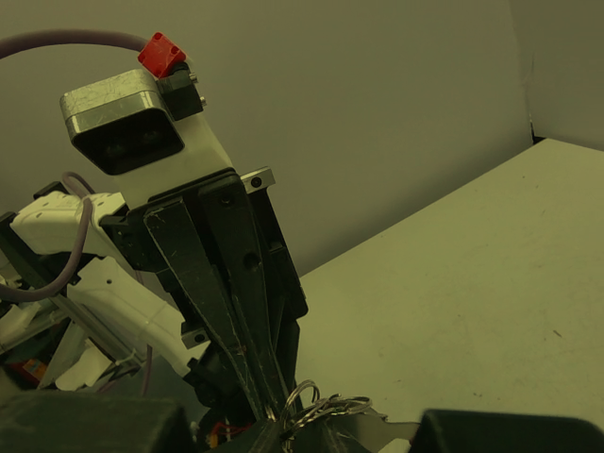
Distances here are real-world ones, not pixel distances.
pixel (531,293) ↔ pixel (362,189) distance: 15 in
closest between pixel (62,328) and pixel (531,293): pixel (531,293)
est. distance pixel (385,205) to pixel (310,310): 12 in
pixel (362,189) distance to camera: 31 in
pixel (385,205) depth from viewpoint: 32 in
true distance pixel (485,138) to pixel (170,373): 32 in
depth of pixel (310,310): 26 in
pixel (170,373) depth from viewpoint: 28 in
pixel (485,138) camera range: 32 in
